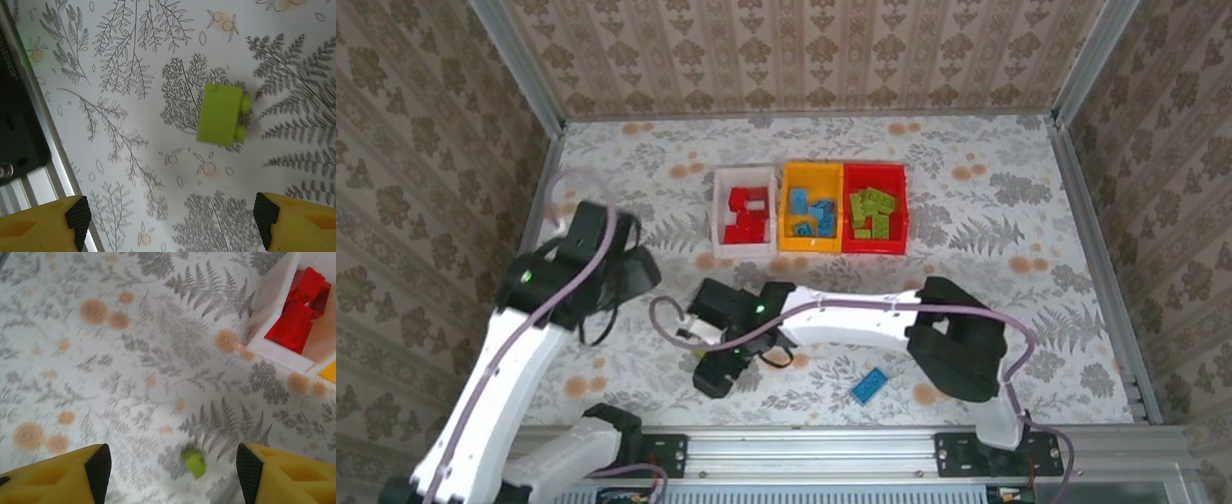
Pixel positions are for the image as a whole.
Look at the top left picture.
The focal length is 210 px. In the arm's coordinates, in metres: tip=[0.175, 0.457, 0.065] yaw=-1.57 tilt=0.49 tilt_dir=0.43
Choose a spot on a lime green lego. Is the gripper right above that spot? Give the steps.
Lime green lego: at (220, 116)
Spot straight below the gripper: (186, 176)
Gap right in the image ≈ 0.023 m
Gap up in the image ≈ 0.040 m
Image right, in the arm's axes = (cos(yaw), sin(yaw)) = (cos(-1.57), sin(-1.57)) = (0.001, -1.000)
Image up, in the arm's axes = (-sin(yaw), cos(yaw)) = (1.000, 0.001)
Move = gap right * image right + gap up * image up = 0.023 * (0.001, -1.000) + 0.040 * (1.000, 0.001) = (0.040, -0.023) m
Target = tip + move = (0.175, 0.457) + (0.040, -0.023) = (0.215, 0.434) m
Length of the move = sqrt(0.040^2 + (-0.023)^2) = 0.046 m
Lined up (within 0.02 m)? 0.046 >= 0.02, so no
